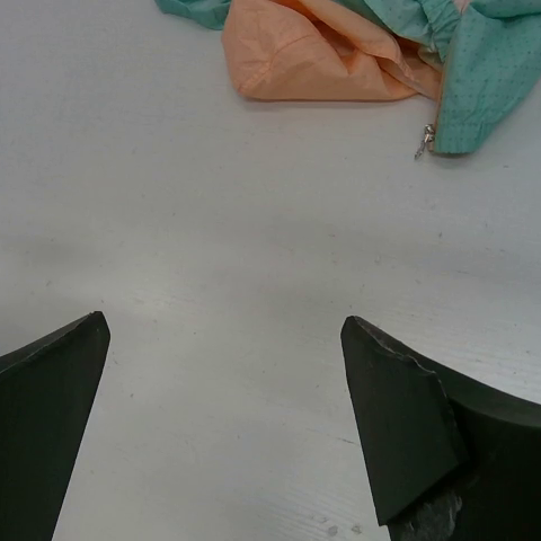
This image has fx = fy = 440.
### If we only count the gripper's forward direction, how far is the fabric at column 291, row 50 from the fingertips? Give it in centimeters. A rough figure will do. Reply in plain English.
Along where the gripper points, the separation between its tips and the fabric at column 291, row 50 is 27 centimeters.

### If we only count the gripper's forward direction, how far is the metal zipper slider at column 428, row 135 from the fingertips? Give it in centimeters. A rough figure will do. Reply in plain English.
Along where the gripper points, the separation between its tips and the metal zipper slider at column 428, row 135 is 22 centimeters.

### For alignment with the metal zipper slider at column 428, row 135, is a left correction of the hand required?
No.

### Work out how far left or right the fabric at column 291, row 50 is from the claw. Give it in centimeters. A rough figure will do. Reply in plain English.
The side-to-side move that centers the gripper on the fabric at column 291, row 50 is 4 centimeters to the right.

